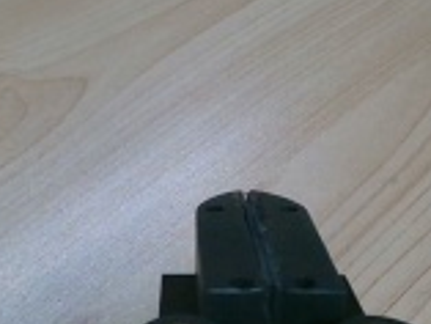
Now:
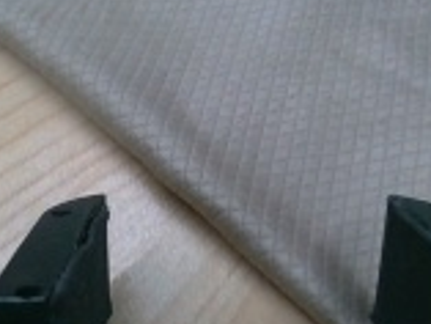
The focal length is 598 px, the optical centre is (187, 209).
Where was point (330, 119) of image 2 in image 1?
out of view
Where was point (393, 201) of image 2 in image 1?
on the gripper
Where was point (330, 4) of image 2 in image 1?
out of view
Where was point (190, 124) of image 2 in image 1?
out of view
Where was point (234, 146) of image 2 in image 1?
out of view
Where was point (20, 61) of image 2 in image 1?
out of view
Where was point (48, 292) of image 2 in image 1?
on the gripper
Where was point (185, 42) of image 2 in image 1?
out of view
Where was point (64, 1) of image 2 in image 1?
out of view
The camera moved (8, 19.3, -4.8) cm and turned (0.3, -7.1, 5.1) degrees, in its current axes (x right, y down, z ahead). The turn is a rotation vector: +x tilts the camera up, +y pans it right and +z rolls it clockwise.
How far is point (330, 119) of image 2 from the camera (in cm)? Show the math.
Match in image 1: out of view, so can't triangulate
Depth by eye ≈ 12.8 cm
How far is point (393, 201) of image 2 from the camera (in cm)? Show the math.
Match in image 1: it moves with the camera, so can't triangulate
Depth by eye ≈ 8.8 cm
